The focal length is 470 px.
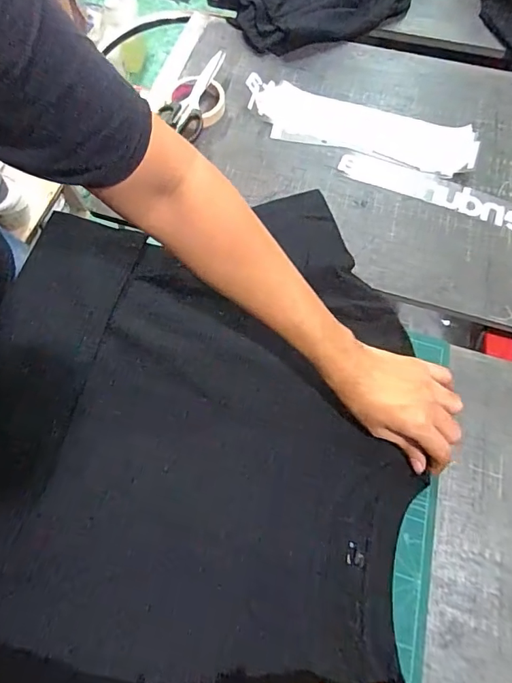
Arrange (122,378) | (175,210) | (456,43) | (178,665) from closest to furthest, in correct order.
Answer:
(175,210)
(178,665)
(122,378)
(456,43)

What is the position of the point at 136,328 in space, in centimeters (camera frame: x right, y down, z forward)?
(-14.8, -2.6, 57.4)

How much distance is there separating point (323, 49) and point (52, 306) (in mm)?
612

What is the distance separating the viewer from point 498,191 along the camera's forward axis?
0.643 m

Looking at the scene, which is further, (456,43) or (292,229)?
(456,43)

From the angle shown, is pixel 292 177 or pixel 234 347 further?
pixel 292 177

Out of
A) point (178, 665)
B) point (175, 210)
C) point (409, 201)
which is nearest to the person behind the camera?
point (175, 210)

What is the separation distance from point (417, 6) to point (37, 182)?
109.0 cm

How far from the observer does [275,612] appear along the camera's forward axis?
53.6 cm

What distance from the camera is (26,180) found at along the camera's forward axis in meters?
1.248

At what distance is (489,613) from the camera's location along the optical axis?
0.523m

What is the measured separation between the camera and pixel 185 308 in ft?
1.914

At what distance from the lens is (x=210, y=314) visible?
1.910 ft

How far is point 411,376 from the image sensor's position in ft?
1.640

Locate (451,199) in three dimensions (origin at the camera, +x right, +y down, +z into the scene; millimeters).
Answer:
(274, -207, 638)

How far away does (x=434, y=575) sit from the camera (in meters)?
0.531

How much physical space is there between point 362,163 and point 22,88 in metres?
0.529

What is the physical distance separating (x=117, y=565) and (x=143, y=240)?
1.177ft

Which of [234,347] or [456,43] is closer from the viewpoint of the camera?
[234,347]

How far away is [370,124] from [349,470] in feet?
1.579

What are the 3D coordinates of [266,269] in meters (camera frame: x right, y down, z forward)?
(0.007, -0.069, 0.406)

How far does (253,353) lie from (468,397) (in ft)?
0.807

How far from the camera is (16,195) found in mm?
1251
